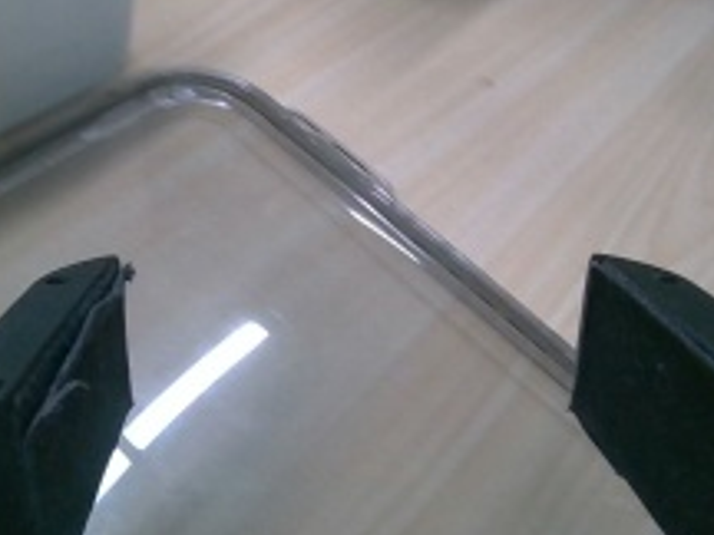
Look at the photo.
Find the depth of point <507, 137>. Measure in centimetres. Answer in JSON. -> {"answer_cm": 23.7}
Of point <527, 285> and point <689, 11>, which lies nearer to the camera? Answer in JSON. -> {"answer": "point <527, 285>"}
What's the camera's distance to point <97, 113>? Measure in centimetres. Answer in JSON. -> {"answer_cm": 19.4}
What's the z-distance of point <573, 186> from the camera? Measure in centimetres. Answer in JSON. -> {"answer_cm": 23.2}
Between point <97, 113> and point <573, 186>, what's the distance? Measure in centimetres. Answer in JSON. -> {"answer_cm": 14.6}
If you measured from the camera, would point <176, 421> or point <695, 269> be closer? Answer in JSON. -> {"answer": "point <176, 421>"}
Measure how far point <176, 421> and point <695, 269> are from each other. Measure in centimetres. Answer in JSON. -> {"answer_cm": 16.1}
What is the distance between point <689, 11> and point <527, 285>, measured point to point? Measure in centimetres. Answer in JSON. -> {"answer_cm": 17.5}
